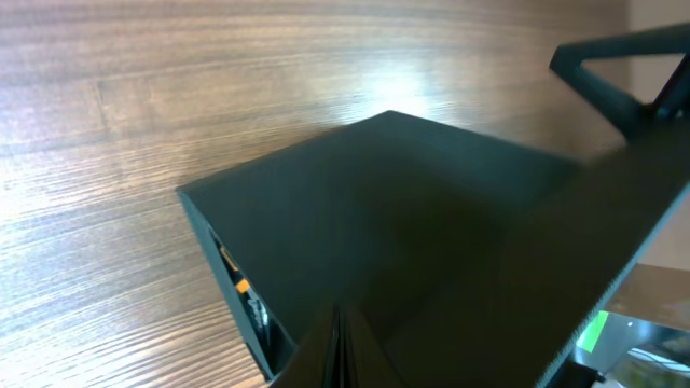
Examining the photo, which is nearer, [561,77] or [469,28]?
[561,77]

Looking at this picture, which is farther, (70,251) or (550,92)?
(550,92)

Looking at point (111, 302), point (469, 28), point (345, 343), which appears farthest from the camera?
point (469, 28)

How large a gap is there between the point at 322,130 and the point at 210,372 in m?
0.280

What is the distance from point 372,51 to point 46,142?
337 mm

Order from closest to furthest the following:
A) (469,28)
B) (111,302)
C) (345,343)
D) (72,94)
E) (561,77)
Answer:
(345,343)
(561,77)
(72,94)
(111,302)
(469,28)

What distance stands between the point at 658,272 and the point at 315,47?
0.844m

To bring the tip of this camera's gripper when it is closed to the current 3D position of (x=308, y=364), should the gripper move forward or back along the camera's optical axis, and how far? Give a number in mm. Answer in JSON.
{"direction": "back", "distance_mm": 34}

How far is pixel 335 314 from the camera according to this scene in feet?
0.276

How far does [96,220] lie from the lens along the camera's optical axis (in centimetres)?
29.9

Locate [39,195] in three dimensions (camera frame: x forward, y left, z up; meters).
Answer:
(0.279, 0.247, 0.000)

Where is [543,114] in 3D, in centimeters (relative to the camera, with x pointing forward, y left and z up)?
(59.9, -34.2, 13.9)

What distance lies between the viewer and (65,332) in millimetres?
293

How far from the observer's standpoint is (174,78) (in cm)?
32.1

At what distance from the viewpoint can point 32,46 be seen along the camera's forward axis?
272mm

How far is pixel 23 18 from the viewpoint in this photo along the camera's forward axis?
10.56 inches

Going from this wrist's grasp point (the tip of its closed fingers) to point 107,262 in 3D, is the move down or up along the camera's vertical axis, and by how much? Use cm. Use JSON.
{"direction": "down", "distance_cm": 2.5}

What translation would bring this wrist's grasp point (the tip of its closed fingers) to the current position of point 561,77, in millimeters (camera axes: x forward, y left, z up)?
(110, -129, 104)

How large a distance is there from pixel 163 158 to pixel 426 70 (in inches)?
13.34

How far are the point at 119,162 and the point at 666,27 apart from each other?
0.385 metres

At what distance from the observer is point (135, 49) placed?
30.5 cm

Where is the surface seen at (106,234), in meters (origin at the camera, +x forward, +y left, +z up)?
(0.303, 0.209, -0.034)

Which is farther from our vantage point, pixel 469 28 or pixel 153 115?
pixel 469 28

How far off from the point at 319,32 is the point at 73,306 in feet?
1.165

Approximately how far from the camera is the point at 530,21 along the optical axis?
1.862ft

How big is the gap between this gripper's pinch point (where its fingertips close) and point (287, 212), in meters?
0.137

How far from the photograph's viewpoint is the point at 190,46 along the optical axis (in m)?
0.326
